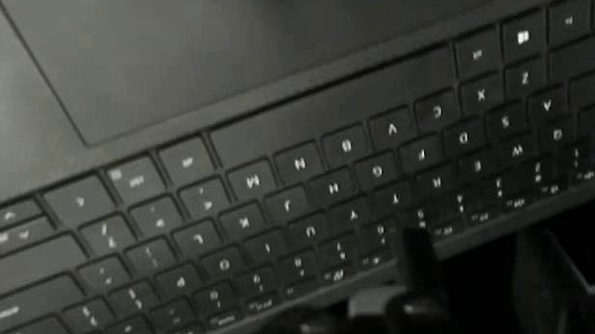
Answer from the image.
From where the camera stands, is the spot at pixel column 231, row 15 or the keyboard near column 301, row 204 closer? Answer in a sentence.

Looking at the spot at pixel column 231, row 15 and the keyboard near column 301, row 204, what sits nearer the lens is the spot at pixel column 231, row 15.

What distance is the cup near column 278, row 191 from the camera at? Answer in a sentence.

No cup in view, so I can't say.

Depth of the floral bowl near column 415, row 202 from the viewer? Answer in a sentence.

I can't answer that: there isn't a floral bowl in the photo.

